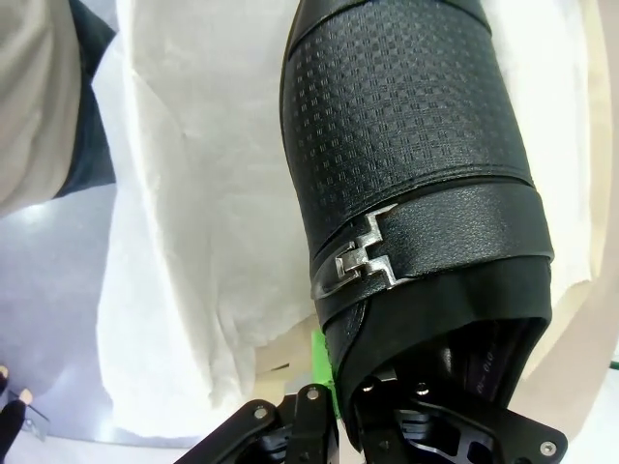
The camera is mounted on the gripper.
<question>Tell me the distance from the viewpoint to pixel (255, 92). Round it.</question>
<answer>10 inches.</answer>
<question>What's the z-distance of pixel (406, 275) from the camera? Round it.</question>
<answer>3 inches.</answer>
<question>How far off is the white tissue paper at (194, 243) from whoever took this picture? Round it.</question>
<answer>9 inches.</answer>
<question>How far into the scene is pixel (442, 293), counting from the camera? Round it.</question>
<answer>3 inches.</answer>
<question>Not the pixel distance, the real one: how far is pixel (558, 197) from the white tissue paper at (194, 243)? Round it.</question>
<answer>14 inches.</answer>
